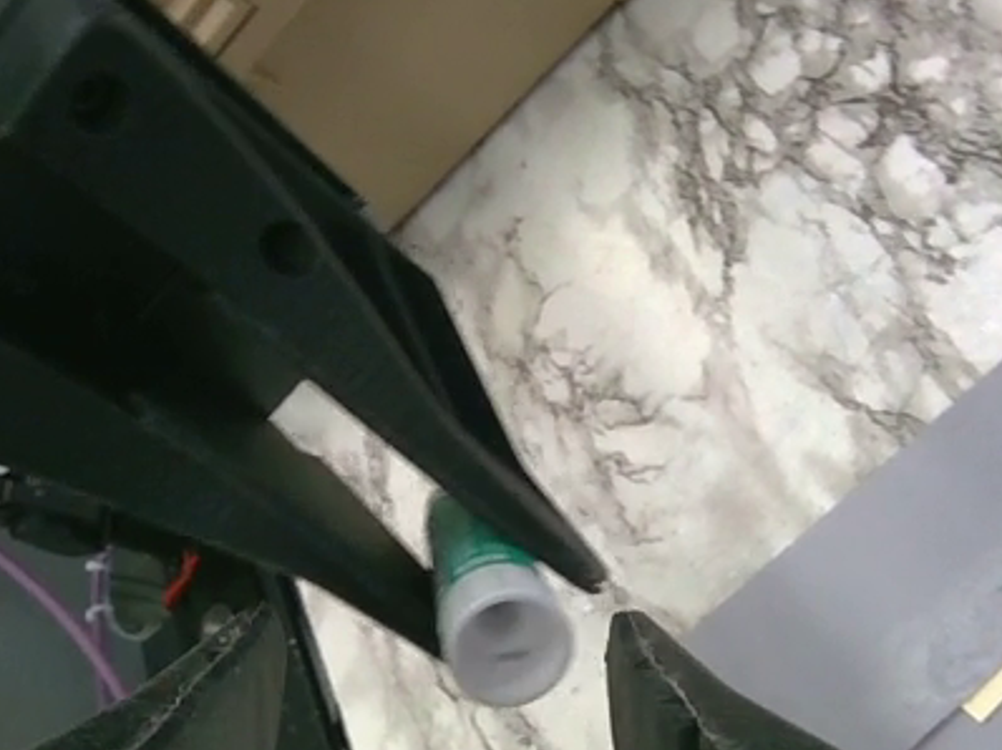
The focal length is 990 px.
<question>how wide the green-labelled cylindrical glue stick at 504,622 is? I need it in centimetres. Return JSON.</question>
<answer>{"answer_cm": 1.8}</answer>
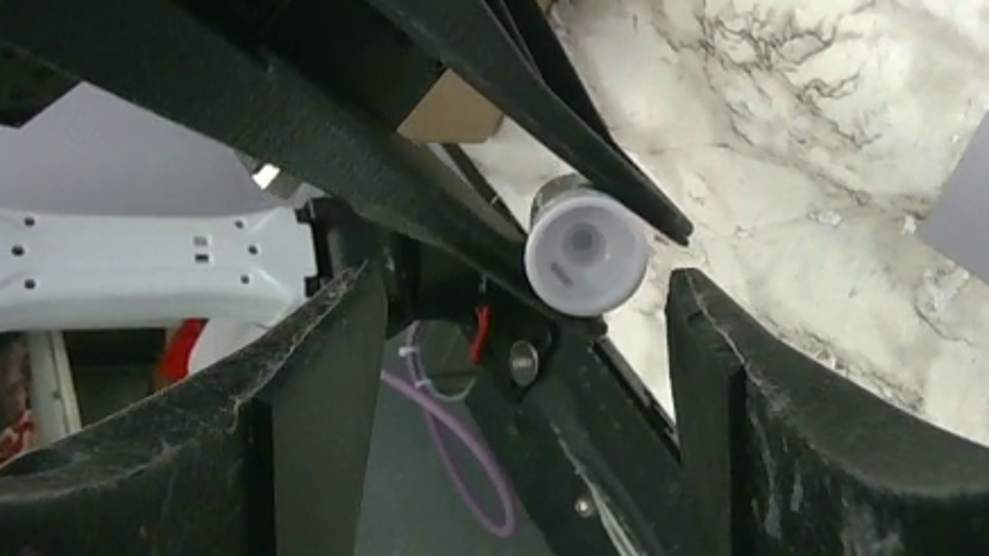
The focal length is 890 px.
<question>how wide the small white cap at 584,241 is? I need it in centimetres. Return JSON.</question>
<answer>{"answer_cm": 2.1}</answer>
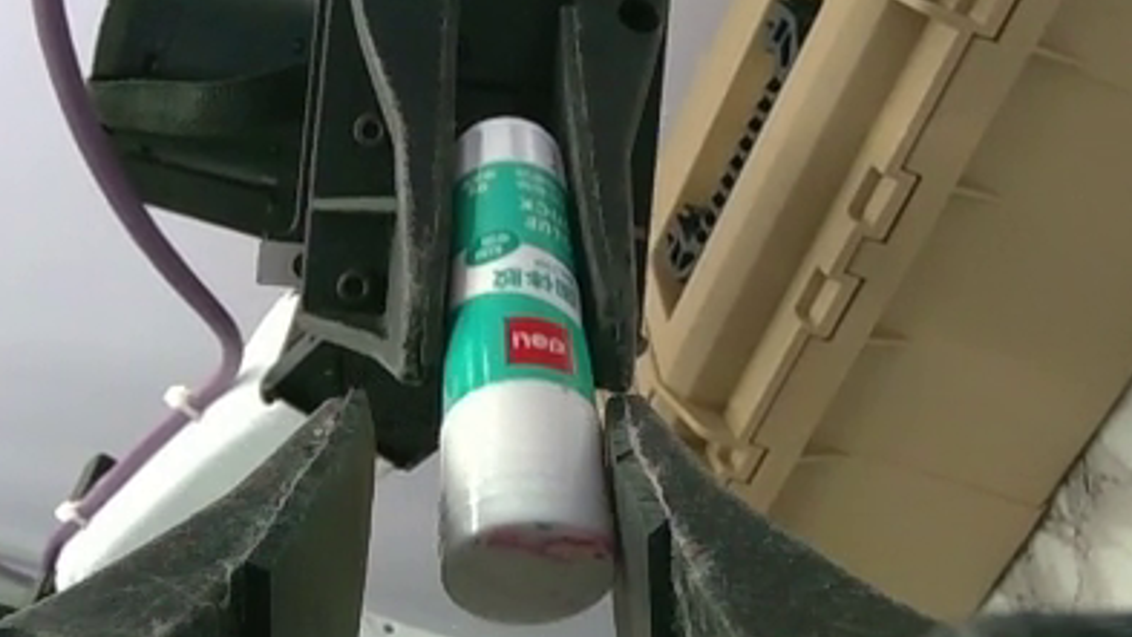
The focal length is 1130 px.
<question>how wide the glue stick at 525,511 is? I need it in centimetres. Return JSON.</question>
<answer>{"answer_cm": 1.8}</answer>
